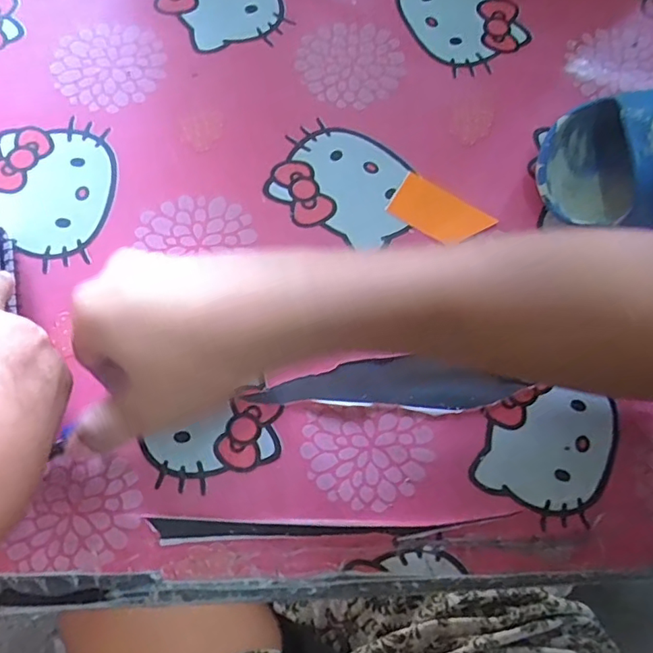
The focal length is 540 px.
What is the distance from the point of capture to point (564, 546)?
0.270 m

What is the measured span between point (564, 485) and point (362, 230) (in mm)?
173

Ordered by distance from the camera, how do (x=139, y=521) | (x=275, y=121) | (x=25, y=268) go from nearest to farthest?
(x=139, y=521), (x=25, y=268), (x=275, y=121)

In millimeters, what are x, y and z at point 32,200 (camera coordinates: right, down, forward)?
(-167, -72, 307)

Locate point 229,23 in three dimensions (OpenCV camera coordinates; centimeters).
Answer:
(-6.1, -19.2, 34.3)

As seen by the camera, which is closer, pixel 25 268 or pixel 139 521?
pixel 139 521

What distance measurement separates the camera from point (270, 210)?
0.311 m

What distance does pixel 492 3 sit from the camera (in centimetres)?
35.9

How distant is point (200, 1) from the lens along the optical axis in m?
0.346

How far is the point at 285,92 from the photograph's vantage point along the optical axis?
33.1cm

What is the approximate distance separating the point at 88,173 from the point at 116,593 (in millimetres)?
226

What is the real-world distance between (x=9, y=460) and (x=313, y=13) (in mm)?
320

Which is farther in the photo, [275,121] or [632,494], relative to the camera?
[275,121]

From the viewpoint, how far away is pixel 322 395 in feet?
0.938

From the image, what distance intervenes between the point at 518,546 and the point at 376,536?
0.071 meters

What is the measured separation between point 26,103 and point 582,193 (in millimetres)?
332

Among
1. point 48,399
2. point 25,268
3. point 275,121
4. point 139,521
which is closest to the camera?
point 48,399

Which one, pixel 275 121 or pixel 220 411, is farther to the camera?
pixel 275 121

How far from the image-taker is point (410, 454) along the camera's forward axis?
280mm

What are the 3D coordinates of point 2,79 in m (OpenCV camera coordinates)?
(-0.195, -0.149, 0.326)

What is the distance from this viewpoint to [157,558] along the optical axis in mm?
259

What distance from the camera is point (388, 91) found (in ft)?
1.099

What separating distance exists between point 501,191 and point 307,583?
0.241 metres
